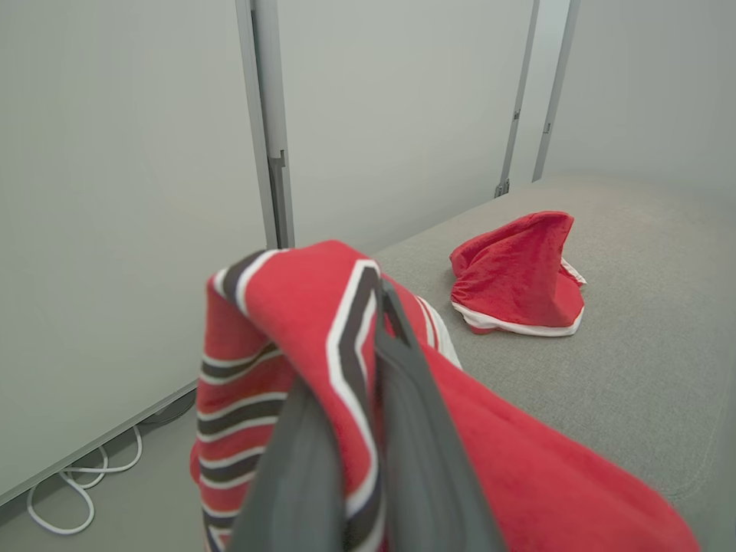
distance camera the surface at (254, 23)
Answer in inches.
24.9
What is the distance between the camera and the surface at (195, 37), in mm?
562
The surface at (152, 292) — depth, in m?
0.659
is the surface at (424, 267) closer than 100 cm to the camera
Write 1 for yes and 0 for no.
1
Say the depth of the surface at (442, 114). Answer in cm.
109.6
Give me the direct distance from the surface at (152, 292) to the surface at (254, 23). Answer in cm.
50.7
